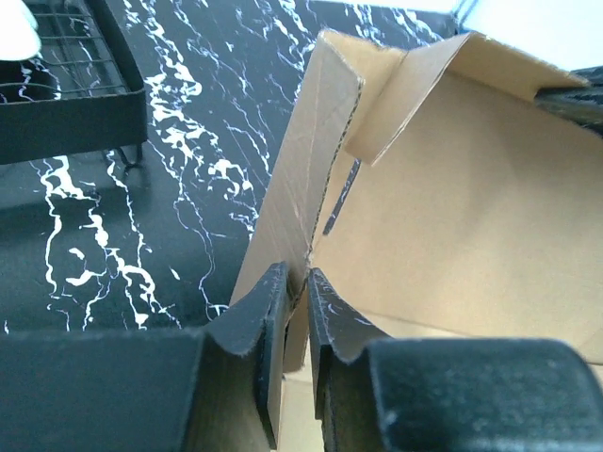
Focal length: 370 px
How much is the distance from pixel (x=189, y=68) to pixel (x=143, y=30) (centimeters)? They're about 7.6 centimeters apart.
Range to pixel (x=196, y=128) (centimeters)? Its depth is about 35.7 centimeters.
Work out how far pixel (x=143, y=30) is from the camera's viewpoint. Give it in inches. The depth is 16.3 inches.
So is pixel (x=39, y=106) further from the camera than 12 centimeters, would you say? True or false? true
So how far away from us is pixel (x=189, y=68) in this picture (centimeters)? About 40.2 centimeters.
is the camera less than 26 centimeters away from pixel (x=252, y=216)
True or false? false
